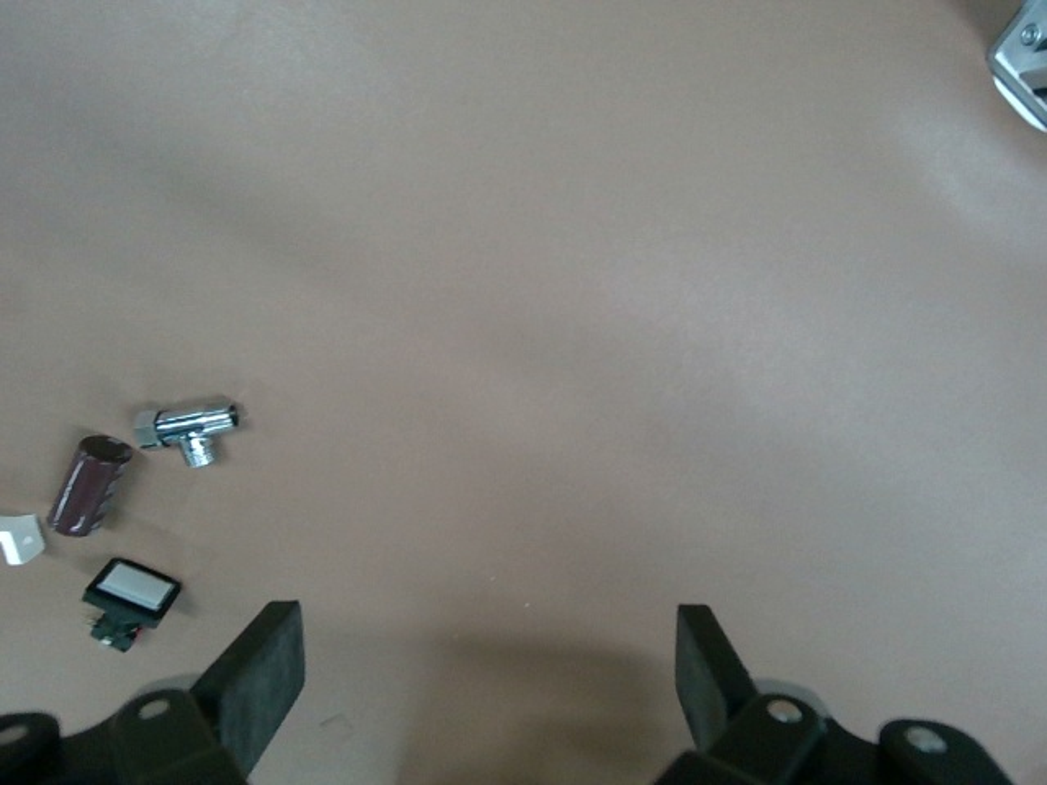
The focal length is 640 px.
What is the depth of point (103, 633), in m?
0.44
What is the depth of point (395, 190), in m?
0.38
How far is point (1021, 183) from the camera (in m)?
0.42
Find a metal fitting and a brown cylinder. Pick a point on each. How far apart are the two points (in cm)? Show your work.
Metal fitting: pixel (188, 429), depth ≈ 39.4 cm
Brown cylinder: pixel (90, 483), depth ≈ 39.2 cm
Offset across the image ≈ 7.0 cm
Depth offset = 39.4 − 39.2 = 0.2 cm
Total distance = √(offset across the image² + depth offset²) = √(7.0² + 0.2²) = 7.0 cm
